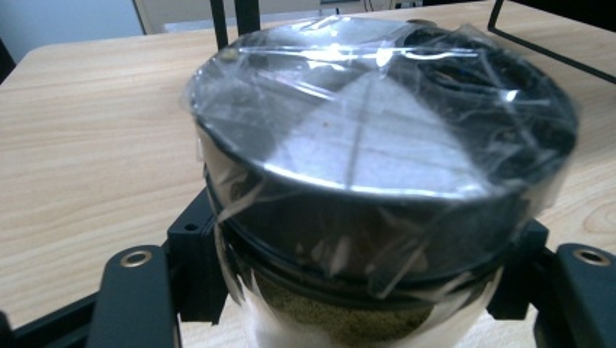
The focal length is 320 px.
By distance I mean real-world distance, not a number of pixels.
Distance (the spot at (x=128, y=219), the spot at (x=106, y=84)):
20.2 cm
the spot at (x=106, y=84) depth (from camera):
32.2 cm
camera-nearest of the spot at (x=154, y=121) and the spot at (x=128, y=219):
The spot at (x=128, y=219)
